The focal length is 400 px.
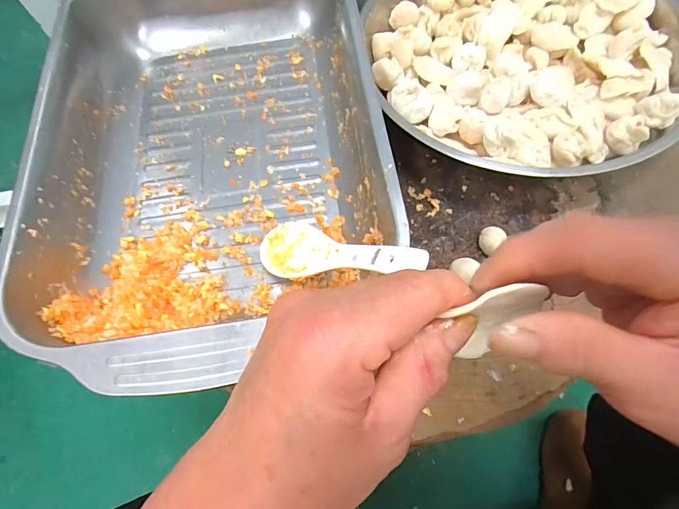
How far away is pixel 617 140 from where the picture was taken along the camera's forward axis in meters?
0.296

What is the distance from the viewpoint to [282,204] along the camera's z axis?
32.1cm

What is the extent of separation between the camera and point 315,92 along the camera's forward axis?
373mm

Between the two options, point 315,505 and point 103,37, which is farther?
point 103,37

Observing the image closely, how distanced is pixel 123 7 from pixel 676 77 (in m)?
0.486

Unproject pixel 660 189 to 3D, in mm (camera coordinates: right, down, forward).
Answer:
(247, -50, 310)

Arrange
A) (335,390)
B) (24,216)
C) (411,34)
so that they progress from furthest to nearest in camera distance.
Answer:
(411,34)
(24,216)
(335,390)

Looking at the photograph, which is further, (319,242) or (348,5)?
(348,5)

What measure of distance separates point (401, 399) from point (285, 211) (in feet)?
0.695

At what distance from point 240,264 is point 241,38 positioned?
256 millimetres

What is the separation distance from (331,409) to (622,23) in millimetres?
392

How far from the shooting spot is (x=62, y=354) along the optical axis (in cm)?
21.7

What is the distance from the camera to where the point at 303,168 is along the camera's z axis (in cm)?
33.4

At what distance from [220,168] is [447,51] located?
0.716 feet

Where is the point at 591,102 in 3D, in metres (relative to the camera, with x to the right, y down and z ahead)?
(0.192, -0.116, 0.308)

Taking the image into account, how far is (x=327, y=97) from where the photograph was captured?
36.8 cm

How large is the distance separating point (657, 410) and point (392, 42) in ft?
1.067

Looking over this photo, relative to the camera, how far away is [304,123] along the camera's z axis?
1.172 ft

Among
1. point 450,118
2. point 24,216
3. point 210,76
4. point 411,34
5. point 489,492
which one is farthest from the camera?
point 489,492

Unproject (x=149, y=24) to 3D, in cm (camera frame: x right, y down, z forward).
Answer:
(-18.3, -22.1, 38.7)

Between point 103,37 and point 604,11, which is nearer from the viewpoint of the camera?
point 604,11

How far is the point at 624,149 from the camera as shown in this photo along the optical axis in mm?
299

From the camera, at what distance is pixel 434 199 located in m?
0.313
